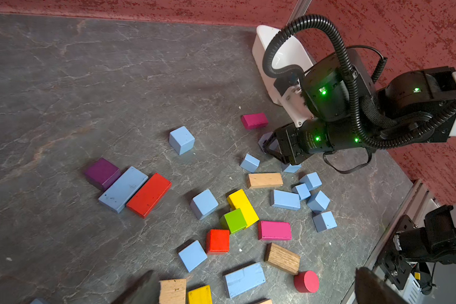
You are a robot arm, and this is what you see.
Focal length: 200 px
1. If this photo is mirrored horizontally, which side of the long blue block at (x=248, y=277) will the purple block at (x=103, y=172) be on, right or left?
right
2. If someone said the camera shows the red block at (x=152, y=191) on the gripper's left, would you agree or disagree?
agree
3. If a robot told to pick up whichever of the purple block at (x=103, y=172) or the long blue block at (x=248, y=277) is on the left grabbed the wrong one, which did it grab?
the long blue block
